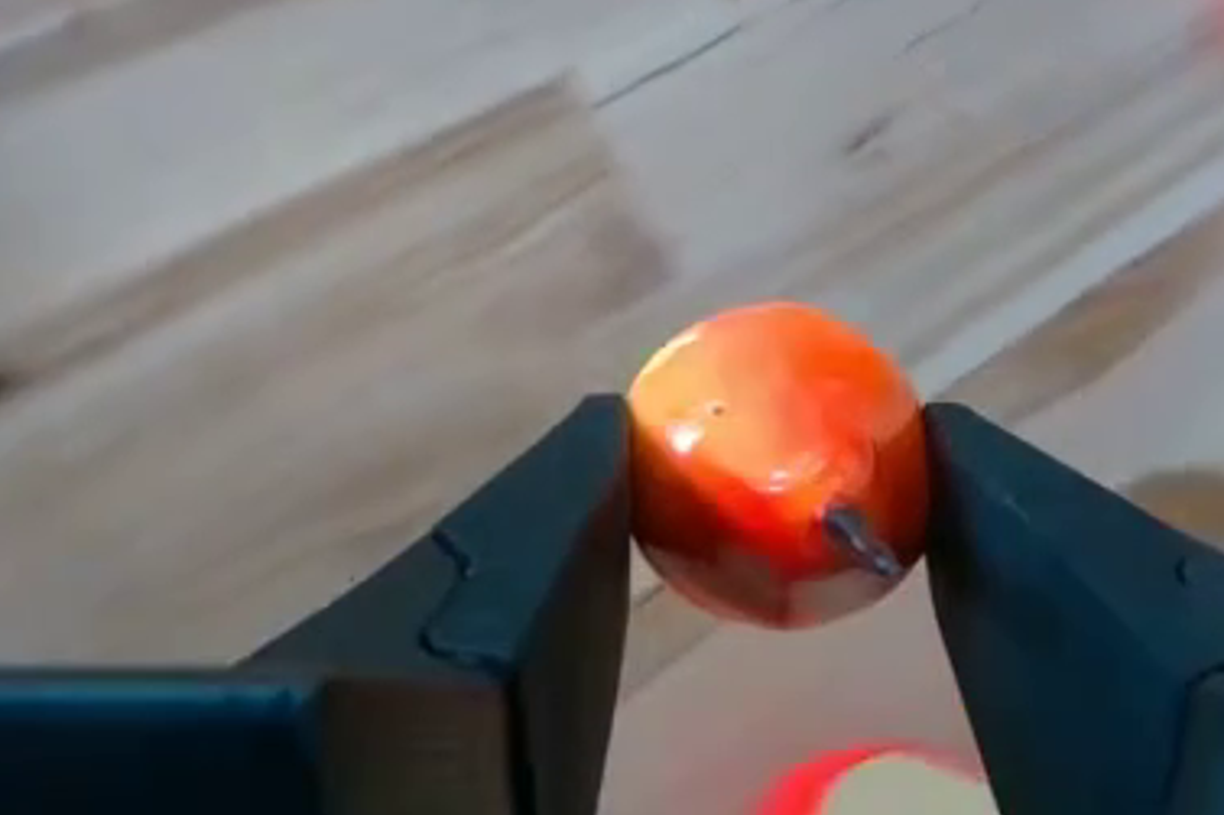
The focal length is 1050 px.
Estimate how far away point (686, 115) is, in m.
0.200
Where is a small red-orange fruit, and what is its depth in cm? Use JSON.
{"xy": [771, 462], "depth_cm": 8.9}
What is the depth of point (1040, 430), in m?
0.213
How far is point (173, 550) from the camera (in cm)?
16.0
